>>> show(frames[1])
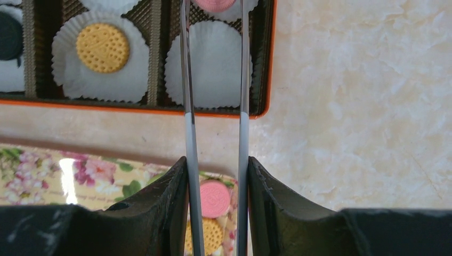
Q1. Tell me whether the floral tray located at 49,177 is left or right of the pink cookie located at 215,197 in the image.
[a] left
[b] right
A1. [a]

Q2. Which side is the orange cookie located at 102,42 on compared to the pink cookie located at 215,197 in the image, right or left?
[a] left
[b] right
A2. [a]

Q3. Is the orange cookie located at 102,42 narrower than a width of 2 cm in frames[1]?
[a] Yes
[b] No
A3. [b]

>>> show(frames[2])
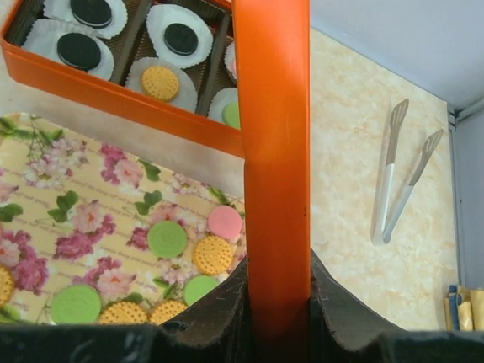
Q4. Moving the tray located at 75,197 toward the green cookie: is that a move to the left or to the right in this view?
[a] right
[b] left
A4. [a]

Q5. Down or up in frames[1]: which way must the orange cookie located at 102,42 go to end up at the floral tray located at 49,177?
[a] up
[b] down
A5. [b]

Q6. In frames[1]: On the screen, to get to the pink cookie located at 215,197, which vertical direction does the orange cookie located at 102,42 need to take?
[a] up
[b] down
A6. [b]

